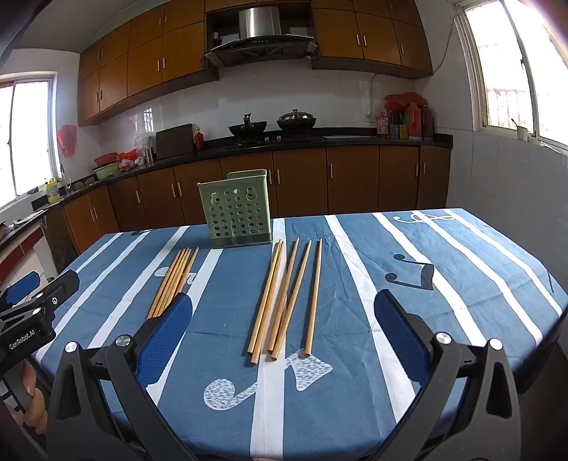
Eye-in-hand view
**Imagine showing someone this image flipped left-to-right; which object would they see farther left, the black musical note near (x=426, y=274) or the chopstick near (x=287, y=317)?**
the black musical note

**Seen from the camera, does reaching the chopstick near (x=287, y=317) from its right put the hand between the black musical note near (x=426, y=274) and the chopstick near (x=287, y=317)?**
yes

